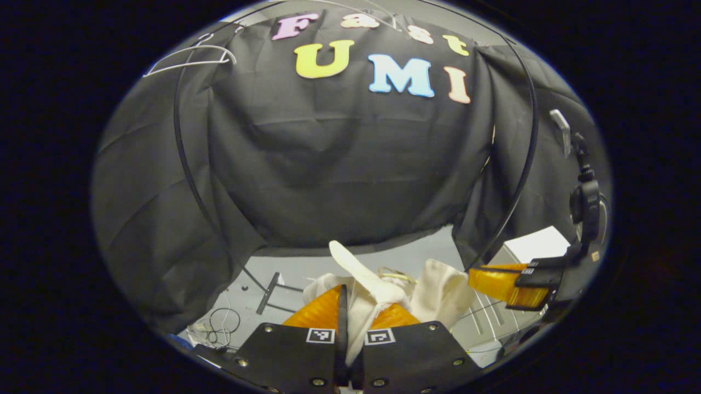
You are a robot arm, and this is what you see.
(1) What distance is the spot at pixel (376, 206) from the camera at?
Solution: Approximately 107.2 cm.
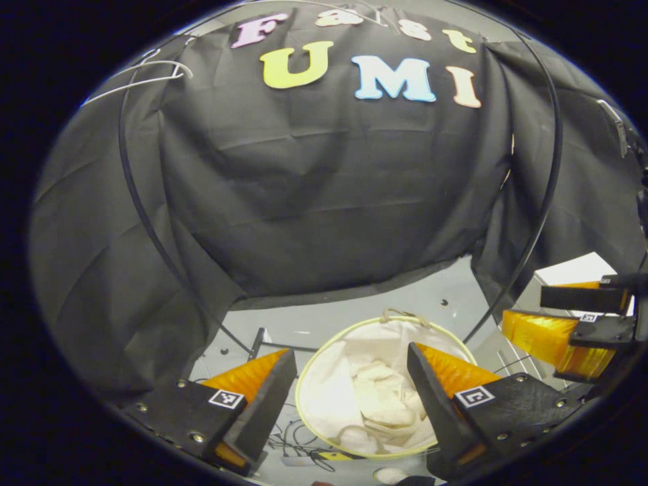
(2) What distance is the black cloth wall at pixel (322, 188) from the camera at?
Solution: Approximately 88.9 cm.
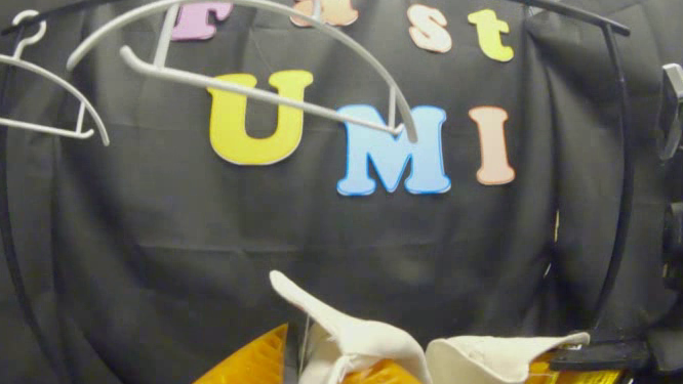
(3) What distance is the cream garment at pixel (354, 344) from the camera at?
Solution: Approximately 11.0 cm.
